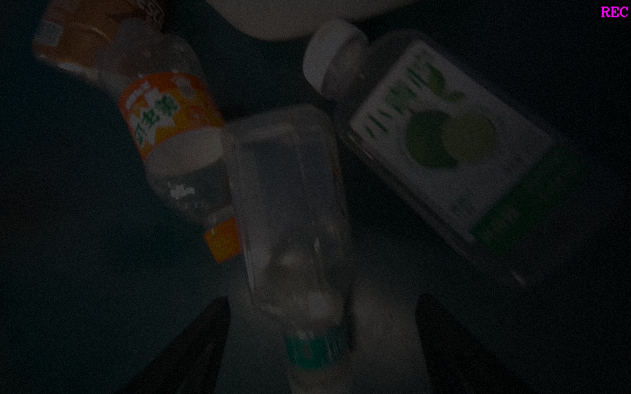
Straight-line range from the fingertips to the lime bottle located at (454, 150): 92 millimeters.
